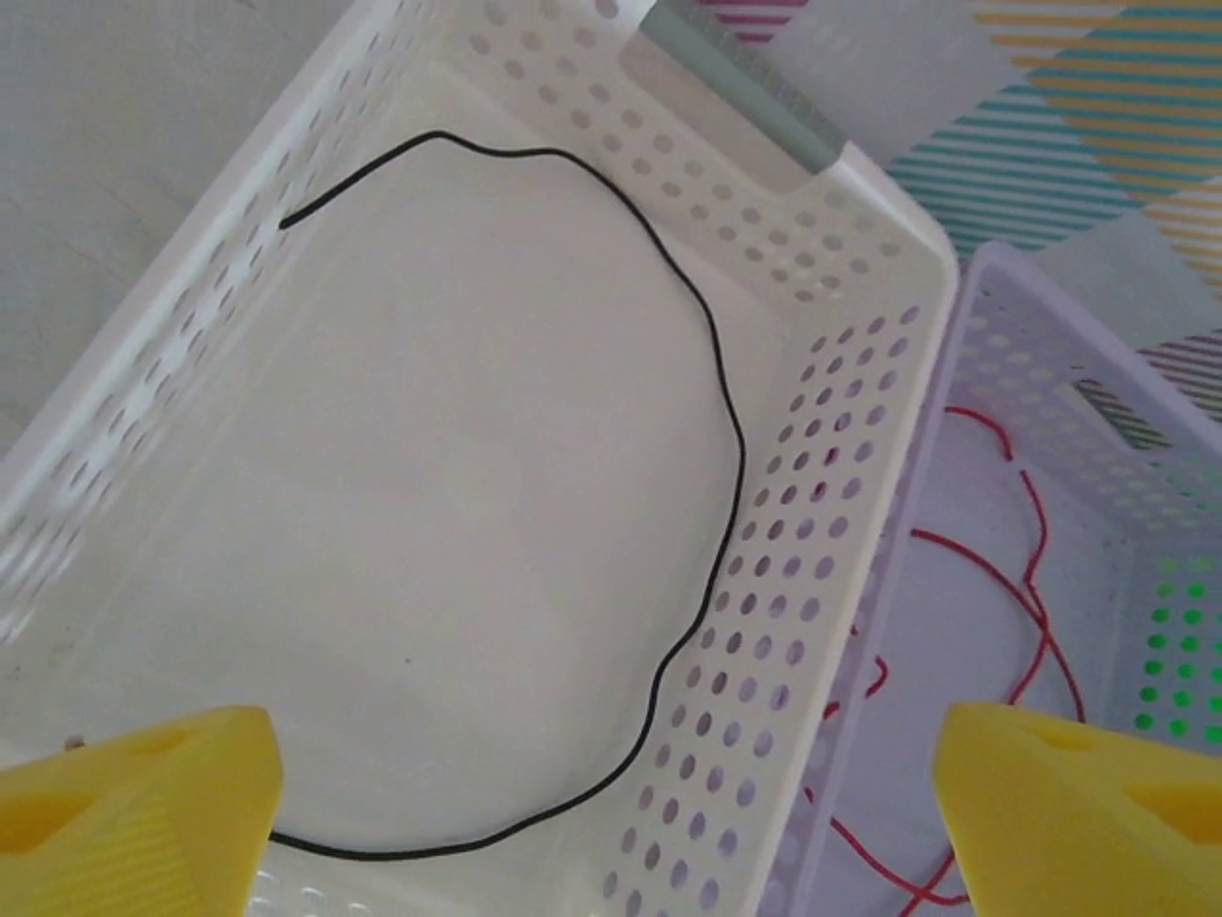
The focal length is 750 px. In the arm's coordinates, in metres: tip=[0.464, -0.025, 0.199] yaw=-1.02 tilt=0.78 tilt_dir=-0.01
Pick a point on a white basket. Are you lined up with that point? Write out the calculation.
White basket: at (379, 476)
Where the gripper would land, going straight down: (358, 659)
Offset right in the image ≈ 0.004 m
Offset up in the image ≈ 0.060 m
Image right, in the arm's axes = (cos(yaw), sin(yaw)) = (cos(-1.02), sin(-1.02)) = (0.523, -0.852)
Image up, in the arm's axes = (-sin(yaw), cos(yaw)) = (0.852, 0.523)
Move = offset right · image right + offset up · image up = 0.004 · (0.523, -0.852) + 0.060 · (0.852, 0.523) = (0.053, 0.028) m
Goal = tip + move = (0.464, -0.025) + (0.053, 0.028) = (0.517, 0.003) m
Distance to move = √(0.053² + 0.028²) = 0.060 m
Lined up (within 0.02 m)? 0.060 ≥ 0.02, so no
